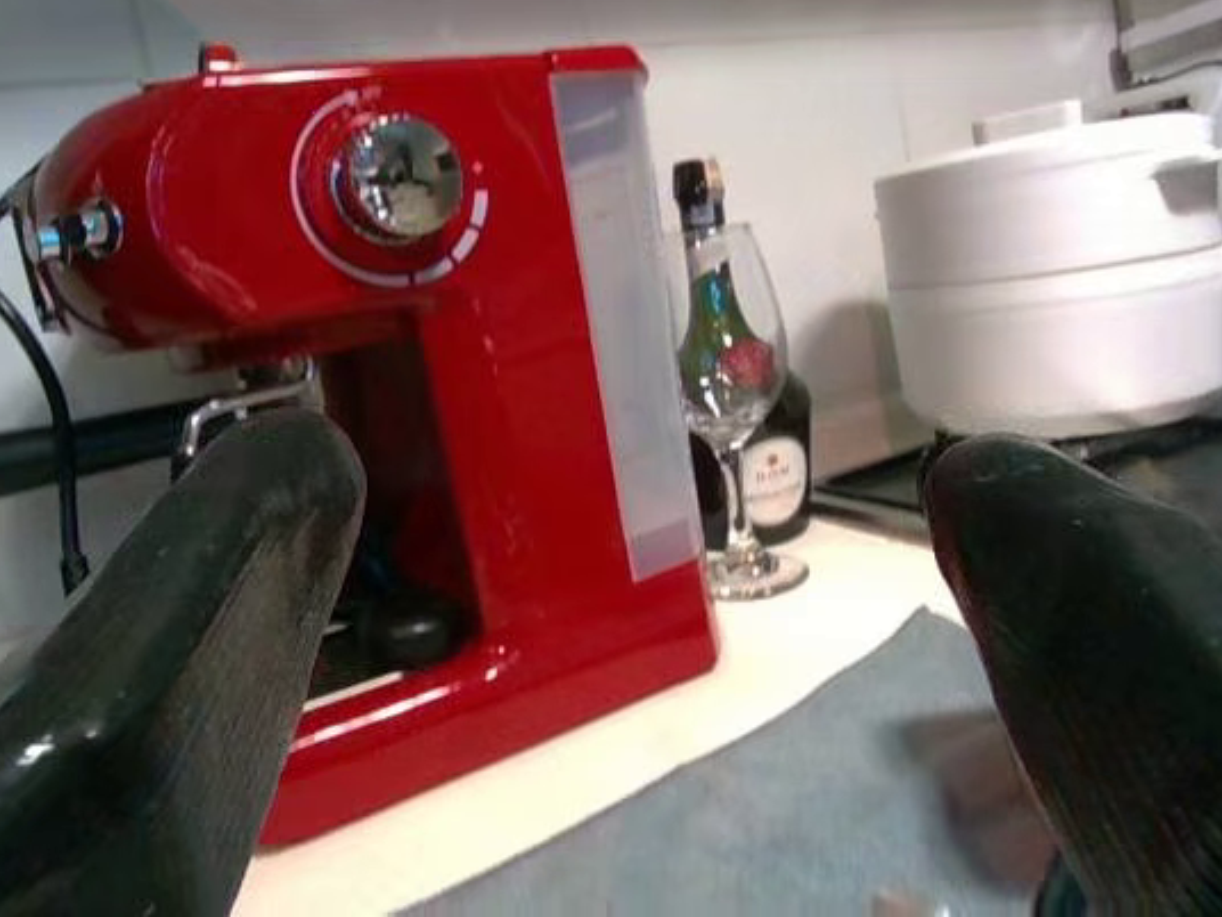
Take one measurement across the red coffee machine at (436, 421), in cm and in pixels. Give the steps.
Actual size ~ 28.5 cm
Opposite edges: (291, 69), (564, 728)
Size in the image = sqrt((564 - 291)**2 + (728 - 69)**2) = 713 px
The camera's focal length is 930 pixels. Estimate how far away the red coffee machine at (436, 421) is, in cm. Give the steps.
Distance from the camera = focal length * actual size / size in the image = 930 * 28.5 / 713 = 37.2 cm
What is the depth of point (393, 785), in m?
0.356
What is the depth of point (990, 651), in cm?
8.7
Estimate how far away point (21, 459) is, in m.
0.381
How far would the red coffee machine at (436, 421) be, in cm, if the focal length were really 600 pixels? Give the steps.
Distance from the camera = focal length * actual size / size in the image = 600 * 28.5 / 713 = 24.0 cm
